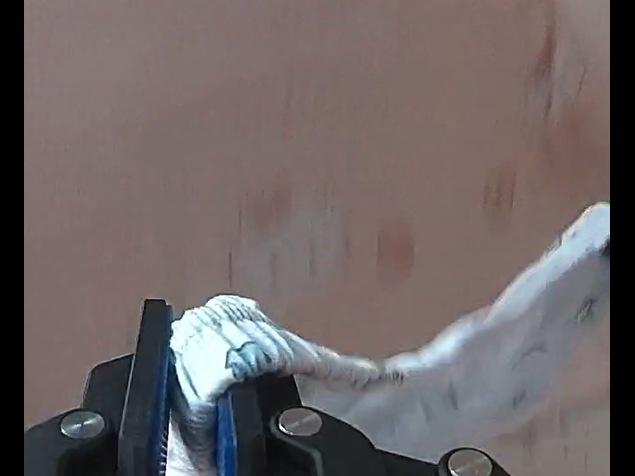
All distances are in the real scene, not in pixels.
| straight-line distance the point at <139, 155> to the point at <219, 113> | 3.6 inches |
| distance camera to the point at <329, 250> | 26.3 inches |
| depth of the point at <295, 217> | 24.7 inches |
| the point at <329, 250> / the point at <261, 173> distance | 5.5 inches |
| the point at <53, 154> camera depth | 17.8 inches |
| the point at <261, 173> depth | 23.1 inches |
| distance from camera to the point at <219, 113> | 21.0 inches |
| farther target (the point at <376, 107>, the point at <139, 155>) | the point at <376, 107> |
